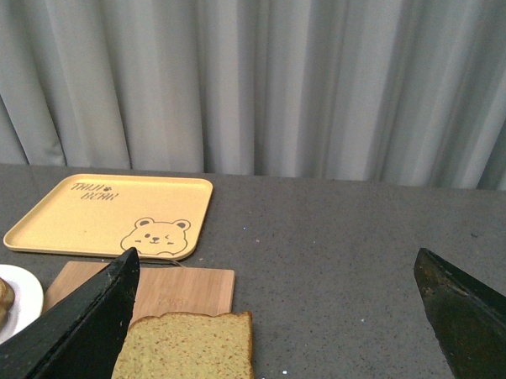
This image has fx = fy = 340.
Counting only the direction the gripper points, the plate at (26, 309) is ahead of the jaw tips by 7.4in.
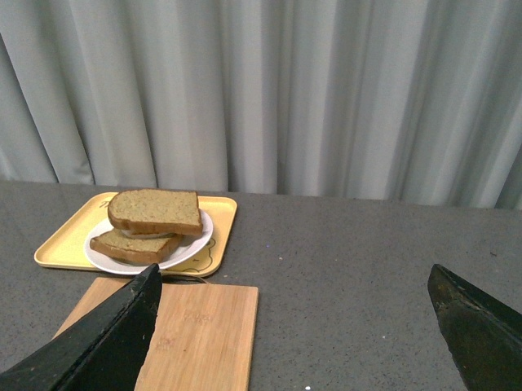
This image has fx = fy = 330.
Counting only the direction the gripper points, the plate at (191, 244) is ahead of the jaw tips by 13.3in.
